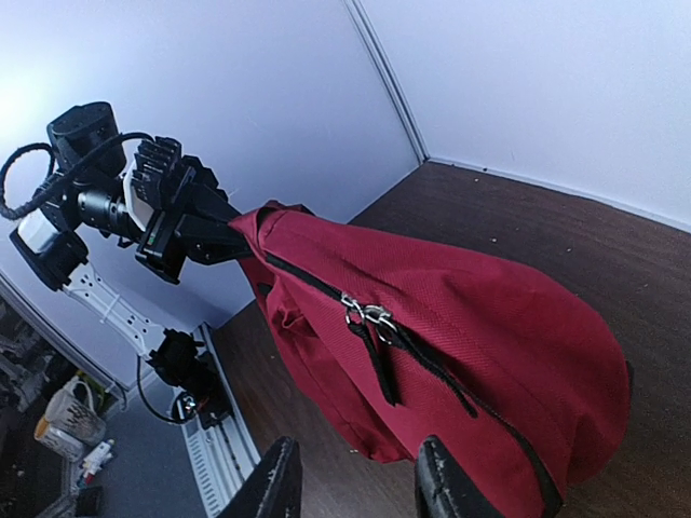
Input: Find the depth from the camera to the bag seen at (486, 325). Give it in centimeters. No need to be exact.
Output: Around 15 cm
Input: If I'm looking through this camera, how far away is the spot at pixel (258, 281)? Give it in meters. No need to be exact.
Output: Around 0.31 m
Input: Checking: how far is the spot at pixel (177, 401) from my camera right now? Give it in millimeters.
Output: Around 656 mm
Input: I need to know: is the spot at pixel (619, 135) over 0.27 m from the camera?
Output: Yep
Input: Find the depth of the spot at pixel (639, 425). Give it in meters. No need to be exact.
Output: Around 0.29 m
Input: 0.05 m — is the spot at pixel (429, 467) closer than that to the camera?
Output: Nope
